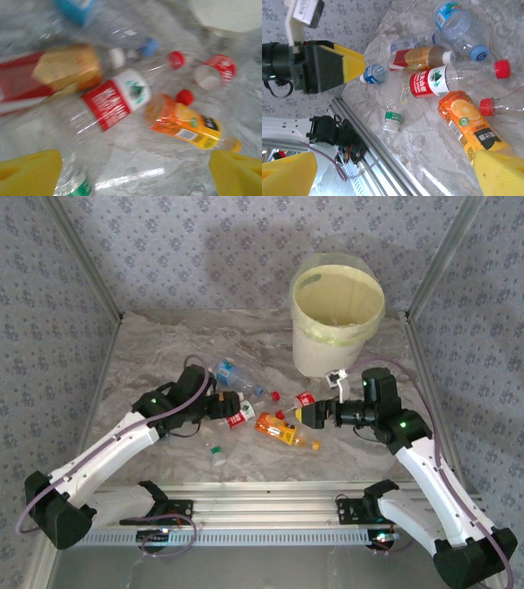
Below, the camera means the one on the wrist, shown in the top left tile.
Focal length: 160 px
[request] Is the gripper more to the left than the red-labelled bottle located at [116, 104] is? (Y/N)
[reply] N.
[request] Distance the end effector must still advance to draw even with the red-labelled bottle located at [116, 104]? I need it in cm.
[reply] Something like 12.2 centimetres.
